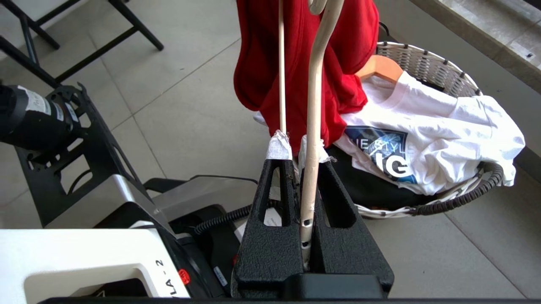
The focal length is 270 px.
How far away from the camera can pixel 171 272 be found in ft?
1.193

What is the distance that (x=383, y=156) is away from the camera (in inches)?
18.80

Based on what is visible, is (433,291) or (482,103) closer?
(482,103)

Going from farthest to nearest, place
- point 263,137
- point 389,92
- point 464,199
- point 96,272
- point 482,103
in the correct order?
point 263,137, point 389,92, point 482,103, point 464,199, point 96,272

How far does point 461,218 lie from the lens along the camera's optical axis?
2.370 feet

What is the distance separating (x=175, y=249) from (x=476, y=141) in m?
0.493

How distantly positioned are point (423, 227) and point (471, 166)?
37.2cm

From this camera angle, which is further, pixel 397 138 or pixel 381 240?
pixel 381 240

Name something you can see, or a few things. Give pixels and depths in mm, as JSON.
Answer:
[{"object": "laundry basket", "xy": [427, 63], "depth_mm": 539}, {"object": "printed T-shirt", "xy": [427, 139], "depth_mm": 472}]

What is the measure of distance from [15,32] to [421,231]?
166.6cm

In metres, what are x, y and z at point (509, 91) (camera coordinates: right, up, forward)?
(0.547, 0.139, 0.624)

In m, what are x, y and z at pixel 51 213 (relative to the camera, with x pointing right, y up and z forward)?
(-0.342, -0.096, 0.421)

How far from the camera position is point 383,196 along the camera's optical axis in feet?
1.558

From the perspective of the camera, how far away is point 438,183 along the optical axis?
443mm

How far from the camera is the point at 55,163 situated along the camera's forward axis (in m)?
0.453

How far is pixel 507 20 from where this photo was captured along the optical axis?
1.899 feet

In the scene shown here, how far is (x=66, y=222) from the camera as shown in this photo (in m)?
0.404
